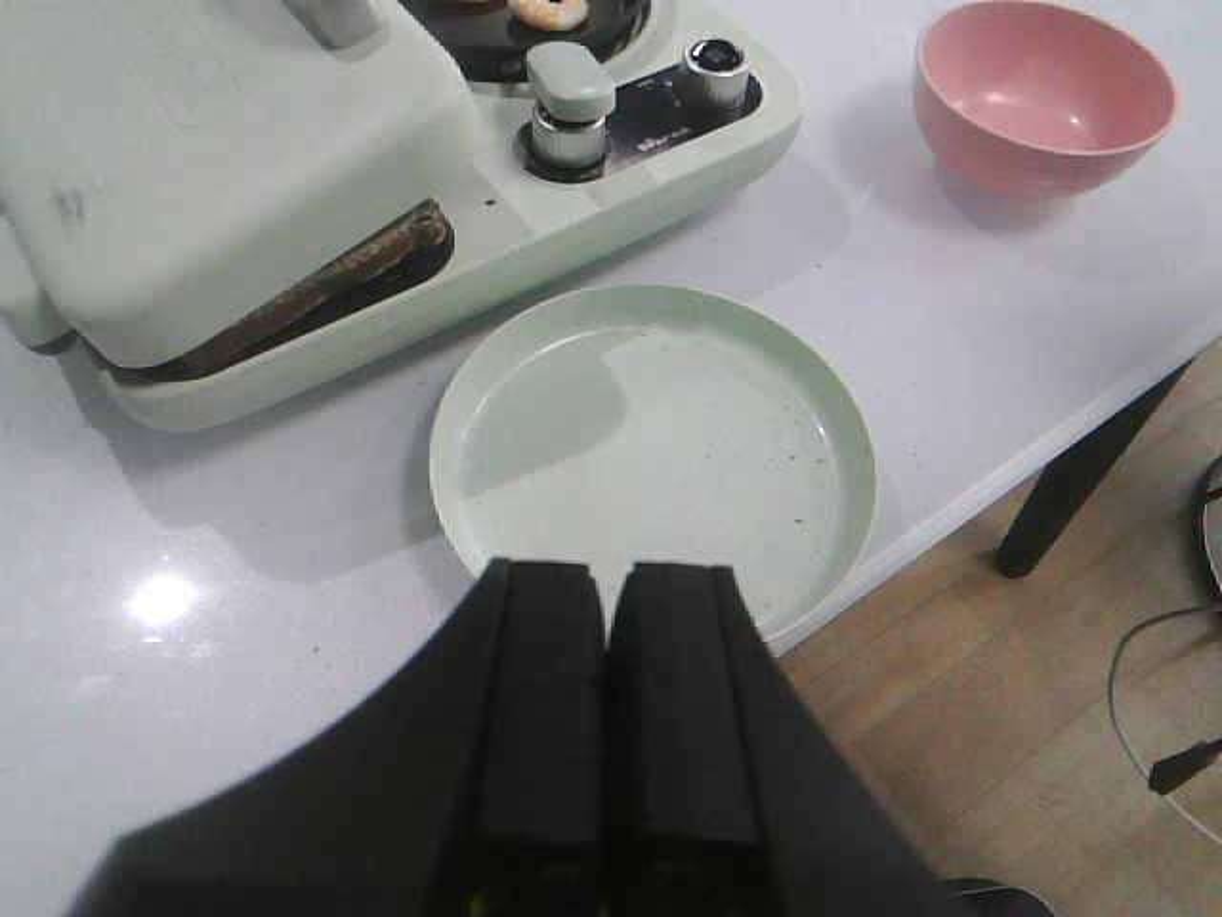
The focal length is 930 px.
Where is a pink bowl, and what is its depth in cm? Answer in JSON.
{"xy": [1041, 100], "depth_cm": 53.6}
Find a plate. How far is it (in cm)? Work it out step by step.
Location: (625, 425)
Edge pixels: (436, 420), (876, 485)
Apparent span = sqrt((876 - 436)^2 + (485 - 420)^2) = 445 px
Physical span: about 18.4 cm
Depth = focal length * physical span / apparent span = 930 * 18.4 / 445 = 38.5 cm
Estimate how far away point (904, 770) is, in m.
1.118
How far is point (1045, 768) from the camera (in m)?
1.130
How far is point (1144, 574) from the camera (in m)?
1.279
